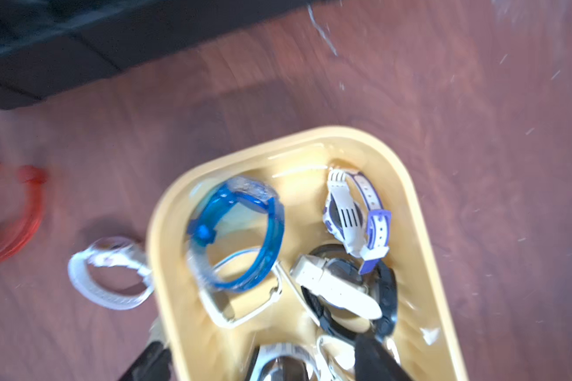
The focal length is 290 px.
Input: Sweeping your gaze from the left side of the picture, which of the blue watch located at (243,190) or the purple-and-white watch located at (361,232) would you notice earlier?
Options: the blue watch | the purple-and-white watch
Output: the blue watch
Input: A person facing the same way as the camera: which side of the purple-and-white watch located at (361,232) is the blue watch located at (243,190) on for them, right or left?
Options: right | left
Output: left
